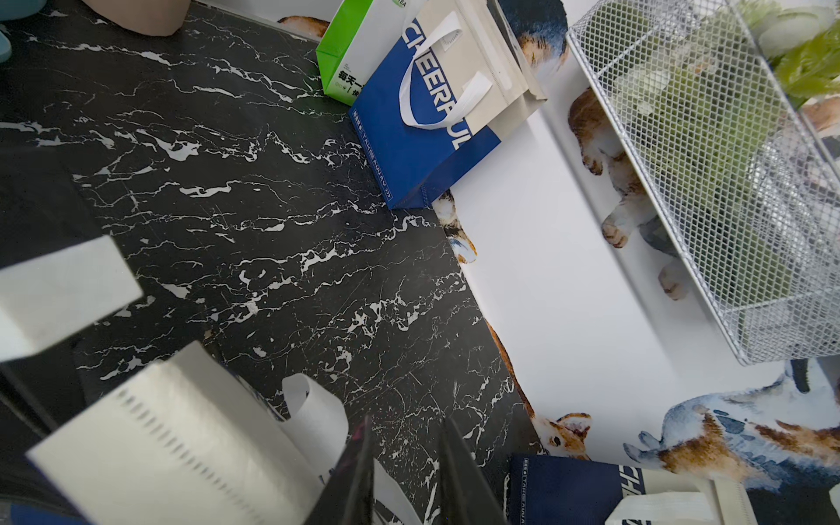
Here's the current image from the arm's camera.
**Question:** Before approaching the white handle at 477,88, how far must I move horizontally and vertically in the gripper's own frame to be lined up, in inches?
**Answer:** 3.4 in right and 4.4 in up.

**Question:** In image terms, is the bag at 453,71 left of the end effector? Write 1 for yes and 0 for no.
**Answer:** 0

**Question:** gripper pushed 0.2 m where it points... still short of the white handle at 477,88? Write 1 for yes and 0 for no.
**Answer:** 1

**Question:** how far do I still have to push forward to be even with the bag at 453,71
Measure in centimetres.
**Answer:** Approx. 42.1 cm.

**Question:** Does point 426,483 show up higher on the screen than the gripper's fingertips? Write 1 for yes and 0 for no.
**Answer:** 0.

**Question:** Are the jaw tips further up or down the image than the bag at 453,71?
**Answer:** Down.

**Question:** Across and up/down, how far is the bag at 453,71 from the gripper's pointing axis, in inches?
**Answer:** 2.4 in right and 5.2 in up.

